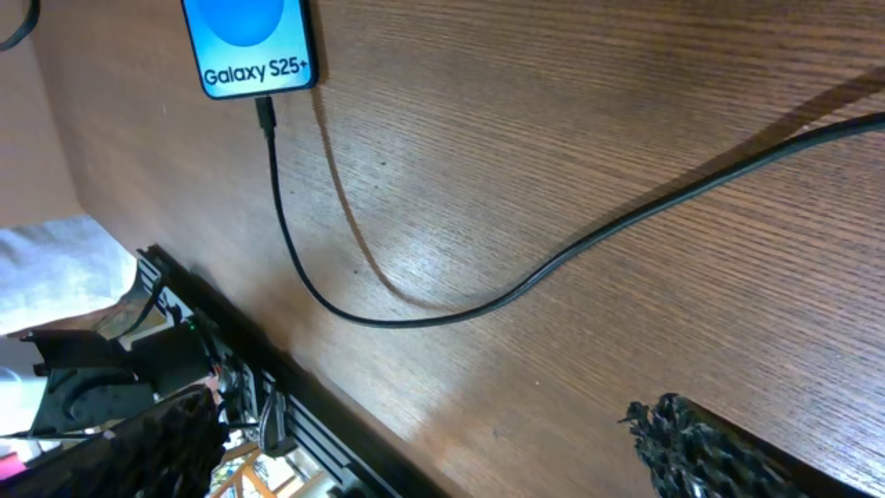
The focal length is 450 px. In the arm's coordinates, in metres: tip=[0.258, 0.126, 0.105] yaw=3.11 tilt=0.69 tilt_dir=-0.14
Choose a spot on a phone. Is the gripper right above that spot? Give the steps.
Phone: at (250, 33)
Where the gripper would land: (628, 253)
Offset right in the picture: about -0.233 m
Offset up in the picture: about 0.092 m
Picture right, in the arm's axes = (cos(yaw), sin(yaw)) = (cos(3.11), sin(3.11)) = (-1.000, 0.032)
Picture up, in the arm's axes = (-sin(yaw), cos(yaw)) = (-0.032, -1.000)
Move = offset right * picture right + offset up * picture up = -0.233 * (-1.000, 0.032) + 0.092 * (-0.032, -1.000) = (0.230, -0.099) m
Goal = tip + move = (0.258, 0.126) + (0.230, -0.099) = (0.488, 0.027) m
Length of the move = sqrt(0.230^2 + (-0.099)^2) = 0.250 m
Lined up (within 0.02 m)? 0.250 >= 0.02, so no
